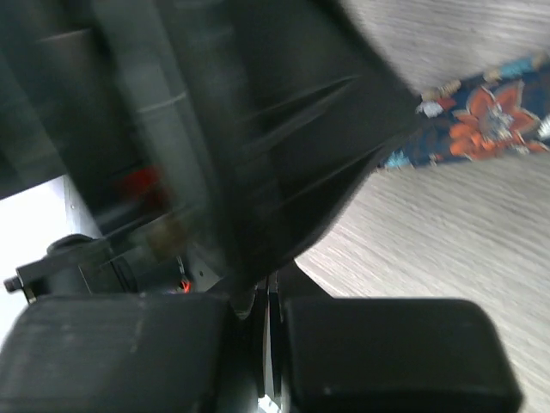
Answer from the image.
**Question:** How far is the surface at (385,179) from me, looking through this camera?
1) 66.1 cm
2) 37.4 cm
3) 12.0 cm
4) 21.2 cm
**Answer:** 4) 21.2 cm

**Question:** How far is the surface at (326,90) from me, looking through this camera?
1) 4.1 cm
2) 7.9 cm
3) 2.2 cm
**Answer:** 2) 7.9 cm

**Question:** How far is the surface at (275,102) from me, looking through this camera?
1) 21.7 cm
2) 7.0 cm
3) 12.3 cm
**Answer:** 2) 7.0 cm

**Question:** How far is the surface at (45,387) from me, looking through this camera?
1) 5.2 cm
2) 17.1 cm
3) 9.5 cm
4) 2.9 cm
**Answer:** 4) 2.9 cm

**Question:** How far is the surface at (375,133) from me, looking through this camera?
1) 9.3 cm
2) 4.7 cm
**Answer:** 1) 9.3 cm

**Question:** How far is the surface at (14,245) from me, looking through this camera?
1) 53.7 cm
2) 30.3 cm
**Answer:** 1) 53.7 cm

